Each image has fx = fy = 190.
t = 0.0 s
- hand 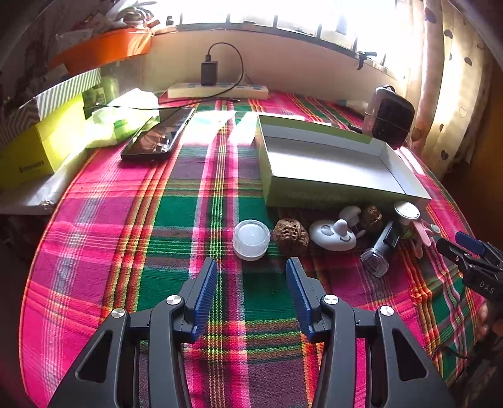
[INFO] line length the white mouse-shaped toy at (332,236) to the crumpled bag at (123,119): 0.309m
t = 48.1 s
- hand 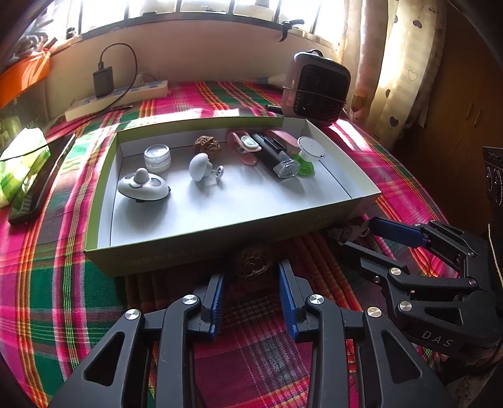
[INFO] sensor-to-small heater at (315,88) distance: 0.258m
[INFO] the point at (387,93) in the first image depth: 0.264m
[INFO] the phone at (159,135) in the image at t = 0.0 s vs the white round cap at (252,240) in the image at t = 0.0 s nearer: the white round cap
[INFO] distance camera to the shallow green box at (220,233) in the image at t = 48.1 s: 0.108m
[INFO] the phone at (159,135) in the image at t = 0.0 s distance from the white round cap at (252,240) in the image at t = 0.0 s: 0.227m
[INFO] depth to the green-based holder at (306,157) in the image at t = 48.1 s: 0.191m
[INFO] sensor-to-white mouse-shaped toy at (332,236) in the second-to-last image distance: 0.140m
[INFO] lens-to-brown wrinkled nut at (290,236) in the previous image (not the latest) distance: 0.136m
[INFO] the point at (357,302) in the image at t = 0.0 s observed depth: 0.126m
